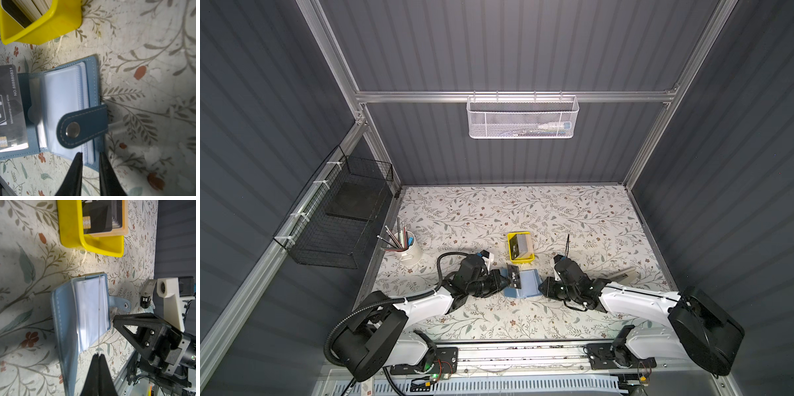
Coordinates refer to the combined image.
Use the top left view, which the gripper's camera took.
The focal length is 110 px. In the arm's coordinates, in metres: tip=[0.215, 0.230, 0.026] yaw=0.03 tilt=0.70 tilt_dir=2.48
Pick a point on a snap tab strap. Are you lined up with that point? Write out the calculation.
Snap tab strap: at (82, 125)
Spot straight below the gripper: (99, 152)
Gap right in the picture ≈ 0.005 m (as if seen from straight overhead; perspective puts the point's pixel left of the landing spot)
Gap up in the picture ≈ 0.033 m
Picture right, in the arm's axes = (cos(yaw), sin(yaw)) = (cos(0.03), sin(0.03)) = (1.000, 0.030)
Picture up, in the arm's axes = (-sin(yaw), cos(yaw)) = (-0.030, 1.000)
Move = gap right · picture right + gap up · picture up = 0.005 · (1.000, 0.030) + 0.033 · (-0.030, 1.000) = (0.004, 0.033) m
Target = tip + move = (0.215, 0.230) + (0.004, 0.033) = (0.219, 0.263) m
Length of the move = √(0.004² + 0.033²) = 0.033 m
Lined up (within 0.02 m)? 0.033 ≥ 0.02, so no
